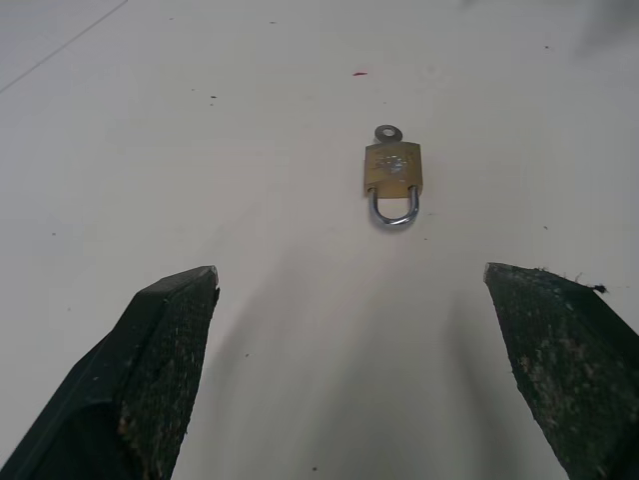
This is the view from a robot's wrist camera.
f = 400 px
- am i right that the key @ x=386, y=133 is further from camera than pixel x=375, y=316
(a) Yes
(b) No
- a
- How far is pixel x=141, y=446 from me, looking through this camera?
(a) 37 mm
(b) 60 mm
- b
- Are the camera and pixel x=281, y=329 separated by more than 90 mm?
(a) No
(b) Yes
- b
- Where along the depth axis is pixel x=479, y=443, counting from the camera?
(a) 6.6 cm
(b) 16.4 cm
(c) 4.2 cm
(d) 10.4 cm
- d
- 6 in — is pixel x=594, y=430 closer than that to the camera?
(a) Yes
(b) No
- a
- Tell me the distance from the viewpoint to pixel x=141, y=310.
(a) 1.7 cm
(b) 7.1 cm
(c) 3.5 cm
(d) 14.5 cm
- b
